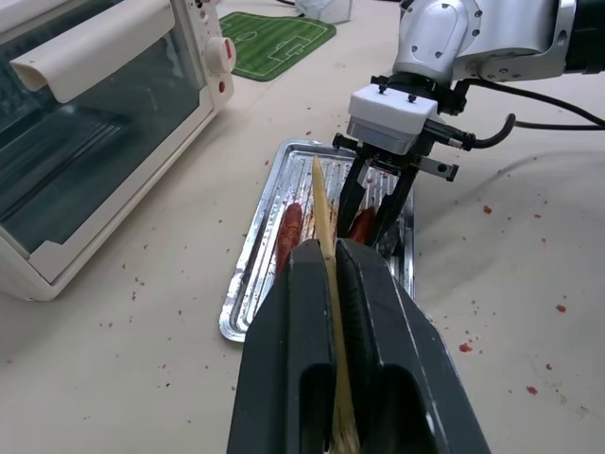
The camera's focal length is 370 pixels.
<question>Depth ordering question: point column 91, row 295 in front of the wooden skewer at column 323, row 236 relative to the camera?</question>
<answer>no</answer>
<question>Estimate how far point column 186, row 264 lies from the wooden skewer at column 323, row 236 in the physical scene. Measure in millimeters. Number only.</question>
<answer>245</answer>
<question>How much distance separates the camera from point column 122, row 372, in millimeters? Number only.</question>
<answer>261</answer>
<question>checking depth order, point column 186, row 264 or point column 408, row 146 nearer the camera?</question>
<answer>point column 408, row 146</answer>
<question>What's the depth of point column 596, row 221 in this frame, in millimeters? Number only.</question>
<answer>309</answer>
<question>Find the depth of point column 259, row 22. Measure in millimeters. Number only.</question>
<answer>683</answer>
